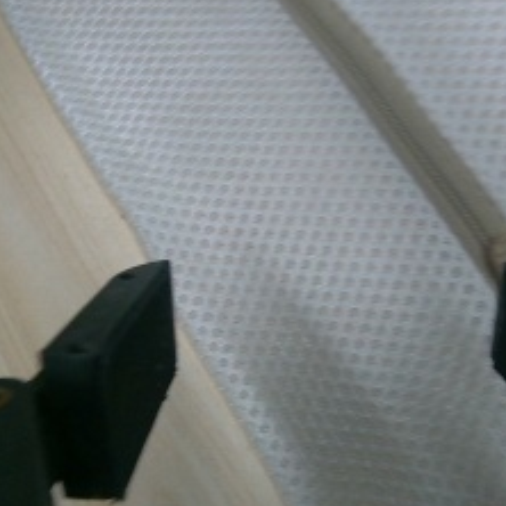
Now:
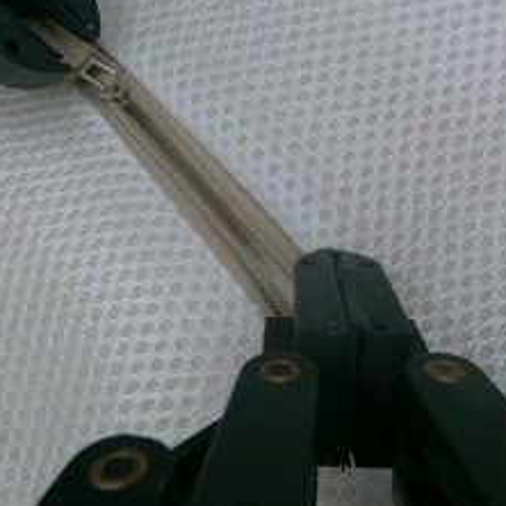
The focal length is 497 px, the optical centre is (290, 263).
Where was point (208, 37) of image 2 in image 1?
[468, 45]
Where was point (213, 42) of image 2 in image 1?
[472, 50]
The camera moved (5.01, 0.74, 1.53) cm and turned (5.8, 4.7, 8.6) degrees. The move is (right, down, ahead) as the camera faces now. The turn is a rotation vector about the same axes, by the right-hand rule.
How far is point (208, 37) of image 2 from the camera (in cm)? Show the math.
In image 1: (468, 45)
Lens distortion: small
Corrected for the turn = (468, 45) rotated by (-5.8, -4.7, -8.6) degrees = (389, 87)
Shift in x = 389 - 208 = 181 px
Pixels from centre = 389 - 290 = 99 px
Depth = (focal length * move right - pixels from centre * move ahead) / shift = (497 * 5.01 - 99 * 1.53) / 181 = (2489.97 - 151.47) / 181 = 2338.5 / 181 = 12.9 cm
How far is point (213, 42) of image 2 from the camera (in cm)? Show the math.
In image 1: (472, 50)
Lens distortion: small
Corrected for the turn = (472, 50) rotated by (-5.8, -4.7, -8.6) degrees = (393, 91)
Shift in x = 393 - 213 = 180 px
Pixels from centre = 393 - 290 = 103 px
Depth = (focal length * move right - pixels from centre * move ahead) / shift = (497 * 5.01 - 103 * 1.53) / 180 = (2489.97 - 157.59) / 180 = 2332.38 / 180 = 13.0 cm
